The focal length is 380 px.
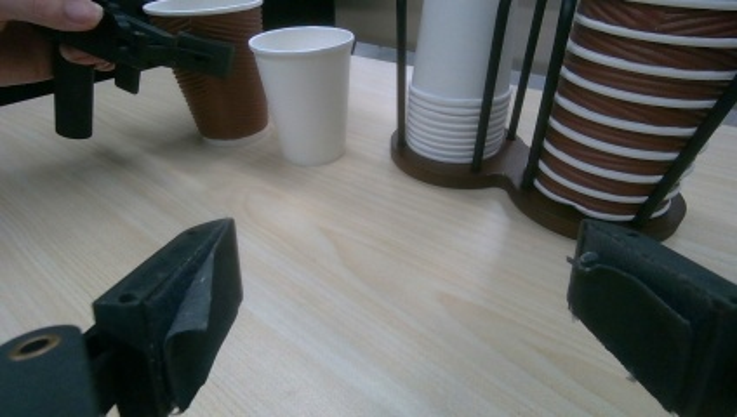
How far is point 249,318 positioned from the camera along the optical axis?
0.186m

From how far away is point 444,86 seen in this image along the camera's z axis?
251 millimetres

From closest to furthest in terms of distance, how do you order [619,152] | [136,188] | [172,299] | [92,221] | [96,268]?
1. [172,299]
2. [619,152]
3. [96,268]
4. [92,221]
5. [136,188]

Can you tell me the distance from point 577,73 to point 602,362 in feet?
0.466

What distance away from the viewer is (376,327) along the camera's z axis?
0.591 ft

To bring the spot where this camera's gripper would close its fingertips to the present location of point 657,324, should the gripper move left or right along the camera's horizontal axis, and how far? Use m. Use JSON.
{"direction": "right", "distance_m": 0.043}

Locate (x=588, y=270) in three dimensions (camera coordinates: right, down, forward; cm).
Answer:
(4.8, 1.4, 8.2)

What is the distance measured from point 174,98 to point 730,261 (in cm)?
50.1

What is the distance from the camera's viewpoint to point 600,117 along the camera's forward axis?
19.3 centimetres

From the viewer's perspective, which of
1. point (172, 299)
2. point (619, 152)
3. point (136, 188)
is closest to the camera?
point (172, 299)

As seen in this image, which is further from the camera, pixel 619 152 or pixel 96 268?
pixel 96 268

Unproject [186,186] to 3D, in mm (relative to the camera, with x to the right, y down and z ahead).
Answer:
(-136, -16, 283)

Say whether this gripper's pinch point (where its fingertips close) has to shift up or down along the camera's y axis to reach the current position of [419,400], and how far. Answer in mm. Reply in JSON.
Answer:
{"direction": "down", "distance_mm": 71}

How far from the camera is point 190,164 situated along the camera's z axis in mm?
310

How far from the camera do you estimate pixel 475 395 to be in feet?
0.501

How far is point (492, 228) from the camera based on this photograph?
0.236m

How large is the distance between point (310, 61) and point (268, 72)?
0.033 m

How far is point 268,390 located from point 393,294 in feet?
0.243

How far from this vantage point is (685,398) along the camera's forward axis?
0.205 feet

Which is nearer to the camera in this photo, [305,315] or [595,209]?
[305,315]

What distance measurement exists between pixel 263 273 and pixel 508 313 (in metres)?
0.130

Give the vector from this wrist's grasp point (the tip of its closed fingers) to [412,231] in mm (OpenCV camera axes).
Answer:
(19, 8, 124)

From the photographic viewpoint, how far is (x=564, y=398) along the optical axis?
150 millimetres

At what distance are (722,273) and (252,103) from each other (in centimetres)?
33.7

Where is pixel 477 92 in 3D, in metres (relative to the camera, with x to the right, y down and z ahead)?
(0.072, -0.076, 0.247)

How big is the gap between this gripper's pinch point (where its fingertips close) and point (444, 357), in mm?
84
